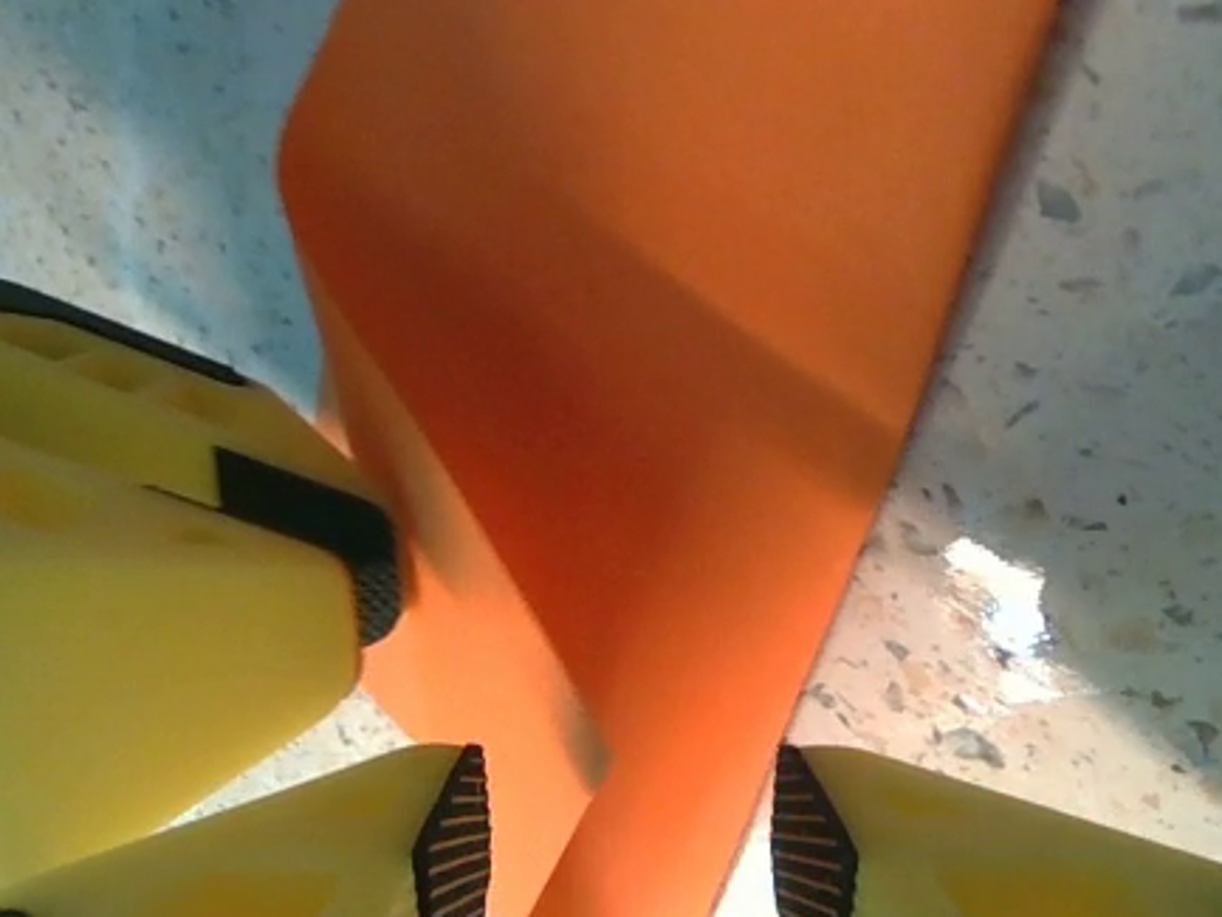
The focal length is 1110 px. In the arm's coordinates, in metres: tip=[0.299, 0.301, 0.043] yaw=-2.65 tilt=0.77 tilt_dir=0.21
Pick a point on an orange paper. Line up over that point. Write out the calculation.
Orange paper: pixel (650, 122)
Going straight down, the gripper lands at: (850, 647)
Gap right in the image: about -0.026 m
Gap up in the image: about 0.054 m
Image right, in the arm's axes = (cos(yaw), sin(yaw)) = (cos(-2.65), sin(-2.65)) = (-0.882, -0.472)
Image up, in the arm's axes = (-sin(yaw), cos(yaw)) = (0.472, -0.882)
Move = gap right * image right + gap up * image up = -0.026 * (-0.882, -0.472) + 0.054 * (0.472, -0.882) = (0.048, -0.035) m
Target = tip + move = (0.299, 0.301) + (0.048, -0.035) = (0.347, 0.266) m
Length of the move = sqrt(0.048^2 + (-0.035)^2) = 0.059 m
Lined up already (within 0.02 m)? 0.059 >= 0.02, so no
